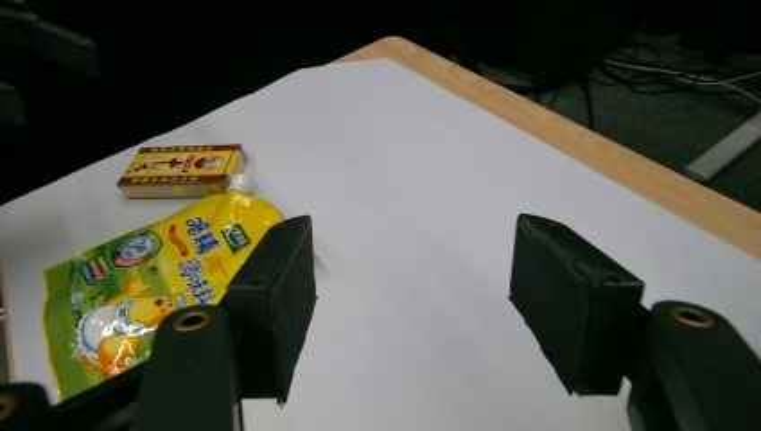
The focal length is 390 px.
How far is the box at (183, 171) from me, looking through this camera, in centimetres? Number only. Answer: 40.6
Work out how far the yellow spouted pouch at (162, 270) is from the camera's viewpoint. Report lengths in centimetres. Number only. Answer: 33.3
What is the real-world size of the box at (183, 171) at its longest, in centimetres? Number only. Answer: 12.7
